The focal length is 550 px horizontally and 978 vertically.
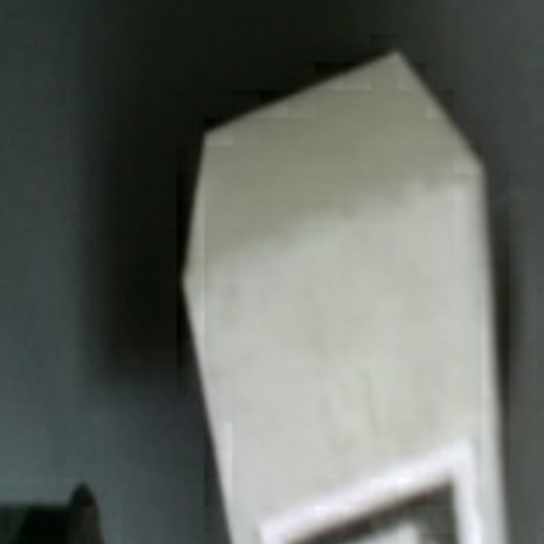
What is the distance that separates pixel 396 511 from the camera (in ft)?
0.20

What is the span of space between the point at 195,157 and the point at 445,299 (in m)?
0.04

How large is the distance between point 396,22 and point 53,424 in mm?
66

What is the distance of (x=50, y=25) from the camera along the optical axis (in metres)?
0.08

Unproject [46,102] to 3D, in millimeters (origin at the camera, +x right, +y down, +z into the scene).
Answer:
(-33, -14, 82)

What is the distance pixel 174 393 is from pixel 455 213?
0.05 metres

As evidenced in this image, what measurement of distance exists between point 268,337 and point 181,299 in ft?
0.12

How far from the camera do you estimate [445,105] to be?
85 millimetres

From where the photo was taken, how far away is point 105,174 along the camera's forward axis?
3.32 inches

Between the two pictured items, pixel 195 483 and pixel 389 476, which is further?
pixel 195 483

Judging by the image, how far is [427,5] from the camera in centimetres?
8.1

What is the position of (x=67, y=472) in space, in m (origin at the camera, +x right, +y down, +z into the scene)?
(-0.034, 0.019, 0.095)

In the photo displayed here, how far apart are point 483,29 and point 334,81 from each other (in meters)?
0.02

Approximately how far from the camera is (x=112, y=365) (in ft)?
0.30

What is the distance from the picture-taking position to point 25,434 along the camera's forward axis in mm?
93

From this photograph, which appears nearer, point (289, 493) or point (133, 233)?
point (289, 493)

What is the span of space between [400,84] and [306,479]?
0.108 feet

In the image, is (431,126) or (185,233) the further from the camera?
(185,233)

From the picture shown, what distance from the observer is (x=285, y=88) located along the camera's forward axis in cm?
8.3

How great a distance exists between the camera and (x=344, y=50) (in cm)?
8.2

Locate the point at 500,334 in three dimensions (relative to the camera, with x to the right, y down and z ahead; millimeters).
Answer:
(39, 6, 93)
